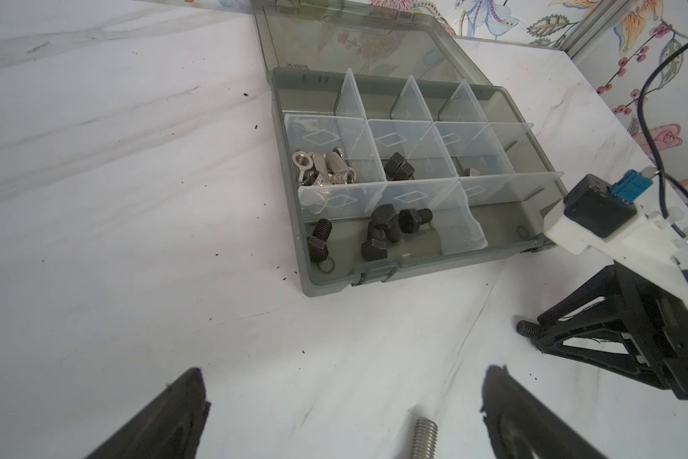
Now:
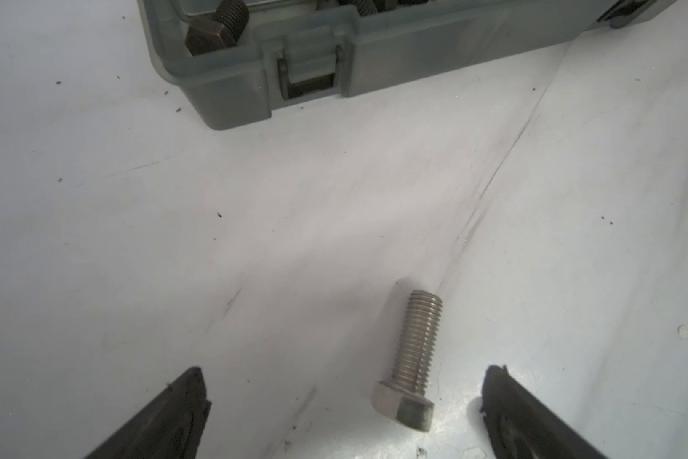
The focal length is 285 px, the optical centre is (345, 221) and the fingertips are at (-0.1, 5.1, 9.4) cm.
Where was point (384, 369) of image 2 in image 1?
out of view
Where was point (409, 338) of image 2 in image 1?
[418, 452]
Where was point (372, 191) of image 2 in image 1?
[395, 344]
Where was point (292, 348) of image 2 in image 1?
[342, 454]
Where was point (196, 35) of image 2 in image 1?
[311, 248]
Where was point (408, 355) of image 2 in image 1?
out of view
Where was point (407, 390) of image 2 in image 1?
out of view
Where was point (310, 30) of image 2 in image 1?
[380, 267]
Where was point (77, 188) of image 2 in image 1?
[219, 326]
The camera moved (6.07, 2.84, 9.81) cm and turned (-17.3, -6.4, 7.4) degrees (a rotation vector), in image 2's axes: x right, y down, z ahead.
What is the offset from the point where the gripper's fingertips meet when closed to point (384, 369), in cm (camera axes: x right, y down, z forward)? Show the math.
In image 1: out of view, so can't triangulate
Depth by eye ≈ 13.1 cm
Right of the camera ≈ 1.8 cm
Down from the camera ≈ 6.4 cm
From the fingertips = (right, down, depth) - fingertips = (1.8, 6.4, 13.1) - (-0.1, 5.1, 9.4) = (1.9, 1.3, 3.7) cm
If I closed now, would that point be between the fingertips? no
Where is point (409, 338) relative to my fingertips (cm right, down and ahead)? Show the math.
In image 1: (418, 452)
Lens distortion: small
Corrected for the turn = (418, 452) rotated by (17.3, 6.4, -7.4) degrees = (459, 329)
Shift in x = 459 - 409 = 50 px
Pixels from centre = 459 - 345 = 114 px
Depth = (focal length * move right - pixels from centre * move ahead) / shift = (285 * 6.07 - 114 * 9.81) / 50 = (1729.95 - 1118.34) / 50 = 611.61 / 50 = 12.2 cm
Right of the camera ≈ 2.7 cm
Down from the camera ≈ 4.7 cm
From the fingertips = (right, down, depth) - fingertips = (2.7, 4.7, 12.2) - (-0.1, 5.1, 9.4) = (2.8, -0.4, 2.8) cm
If I closed now, would that point be between the fingertips? no
